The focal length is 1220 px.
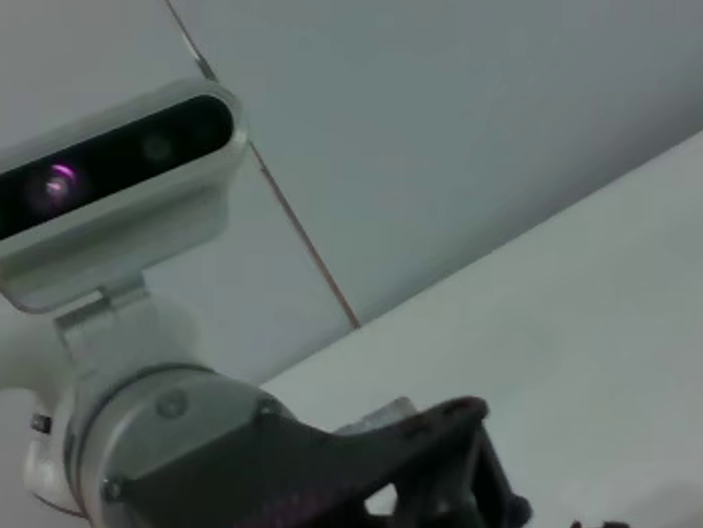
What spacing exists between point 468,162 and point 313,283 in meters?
0.127

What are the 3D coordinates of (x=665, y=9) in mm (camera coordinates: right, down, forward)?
(200, -163, 783)

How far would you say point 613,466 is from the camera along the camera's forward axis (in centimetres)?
57.6

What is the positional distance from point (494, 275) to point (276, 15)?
0.216m

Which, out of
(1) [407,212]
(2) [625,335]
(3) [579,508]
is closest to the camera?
(3) [579,508]

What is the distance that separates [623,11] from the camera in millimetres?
776

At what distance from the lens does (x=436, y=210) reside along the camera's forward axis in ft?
2.593

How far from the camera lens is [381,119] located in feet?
2.496

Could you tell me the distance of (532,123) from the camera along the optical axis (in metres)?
0.788

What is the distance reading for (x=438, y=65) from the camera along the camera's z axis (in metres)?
0.758

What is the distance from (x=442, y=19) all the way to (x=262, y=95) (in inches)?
4.73

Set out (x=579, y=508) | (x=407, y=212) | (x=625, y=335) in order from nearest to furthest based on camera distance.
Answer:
(x=579, y=508), (x=625, y=335), (x=407, y=212)

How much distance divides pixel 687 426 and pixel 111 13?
388mm

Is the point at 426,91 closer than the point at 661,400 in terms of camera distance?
No

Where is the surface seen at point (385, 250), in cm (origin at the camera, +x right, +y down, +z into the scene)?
(2.2, -0.9, 79.1)

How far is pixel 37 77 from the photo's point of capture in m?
0.701

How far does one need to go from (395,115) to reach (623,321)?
195 millimetres

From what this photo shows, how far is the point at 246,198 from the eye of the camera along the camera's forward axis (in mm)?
756

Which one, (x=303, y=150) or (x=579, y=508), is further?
(x=303, y=150)

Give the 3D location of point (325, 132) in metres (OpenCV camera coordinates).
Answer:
(-0.016, -0.082, 0.754)

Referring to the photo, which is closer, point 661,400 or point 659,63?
point 661,400

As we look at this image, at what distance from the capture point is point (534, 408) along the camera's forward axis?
64.4 centimetres

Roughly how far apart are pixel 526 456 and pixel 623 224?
0.211m
